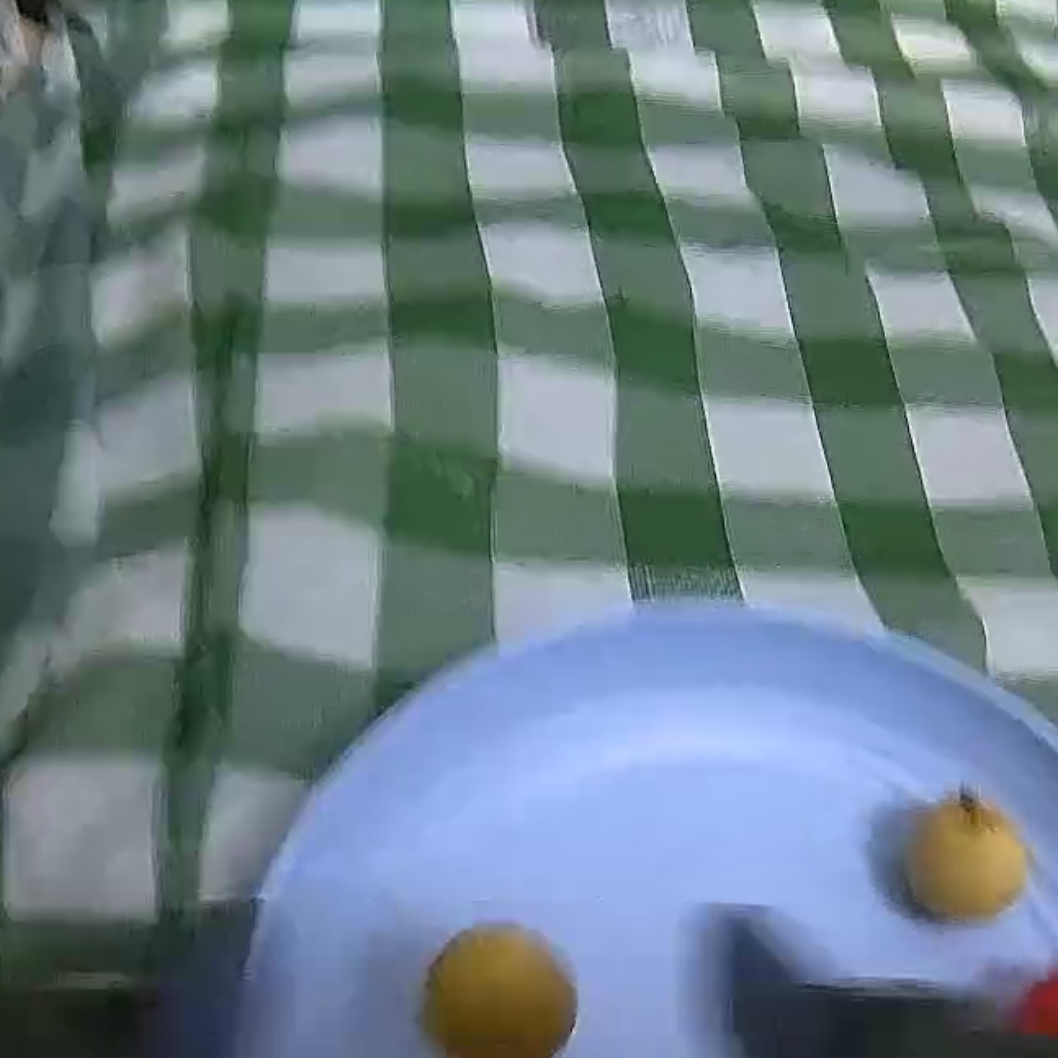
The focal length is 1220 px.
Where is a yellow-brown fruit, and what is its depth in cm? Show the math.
Pixel: (497, 995)
Endpoints: (422, 1001), (576, 1001)
Apparent size = 576 − 422 = 154 px
Actual size ≈ 2.6 cm
Distance = focal length × actual size / apparent size = 1220 × 2.6 / 154 = 20.6 cm
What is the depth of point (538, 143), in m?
0.373
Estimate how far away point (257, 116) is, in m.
0.370
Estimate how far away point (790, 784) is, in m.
0.248
